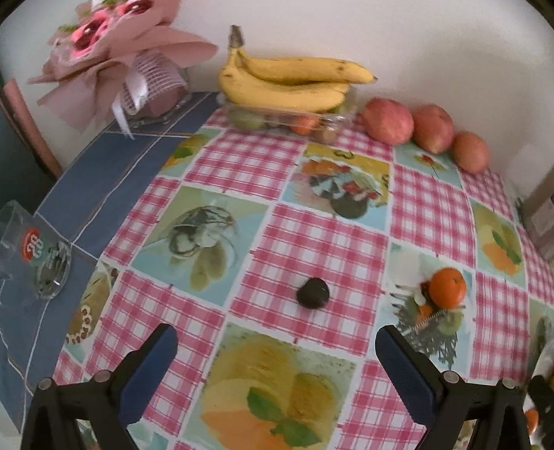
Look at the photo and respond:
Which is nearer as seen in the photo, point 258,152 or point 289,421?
point 289,421

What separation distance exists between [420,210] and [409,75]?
230 millimetres

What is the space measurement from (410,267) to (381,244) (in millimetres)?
40

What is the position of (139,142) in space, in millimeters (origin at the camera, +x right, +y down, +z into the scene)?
(-233, -150, 347)

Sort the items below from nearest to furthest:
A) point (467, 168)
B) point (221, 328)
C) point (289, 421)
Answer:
point (289, 421) → point (221, 328) → point (467, 168)

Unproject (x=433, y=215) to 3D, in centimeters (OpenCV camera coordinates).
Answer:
(18.8, -1.7, 24.3)

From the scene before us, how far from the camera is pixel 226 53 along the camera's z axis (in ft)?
1.18

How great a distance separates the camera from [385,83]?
0.31m

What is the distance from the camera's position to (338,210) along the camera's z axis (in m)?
0.25

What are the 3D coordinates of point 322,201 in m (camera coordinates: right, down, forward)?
(0.049, -0.026, 0.255)

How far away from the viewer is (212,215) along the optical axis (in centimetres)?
24.9

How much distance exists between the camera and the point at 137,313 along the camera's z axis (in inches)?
7.42

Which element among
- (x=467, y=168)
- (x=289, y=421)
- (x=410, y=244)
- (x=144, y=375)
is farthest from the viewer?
(x=467, y=168)

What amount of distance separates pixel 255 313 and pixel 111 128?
493mm

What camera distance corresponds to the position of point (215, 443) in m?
0.12

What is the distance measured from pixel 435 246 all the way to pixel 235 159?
26.1 cm

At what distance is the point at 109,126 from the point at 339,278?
54.4cm

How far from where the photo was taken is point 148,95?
0.27m

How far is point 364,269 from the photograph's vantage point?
0.21 m

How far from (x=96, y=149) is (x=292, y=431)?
1.756ft

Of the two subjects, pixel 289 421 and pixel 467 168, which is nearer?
pixel 289 421

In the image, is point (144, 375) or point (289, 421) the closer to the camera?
point (144, 375)

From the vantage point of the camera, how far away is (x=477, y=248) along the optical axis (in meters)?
0.22
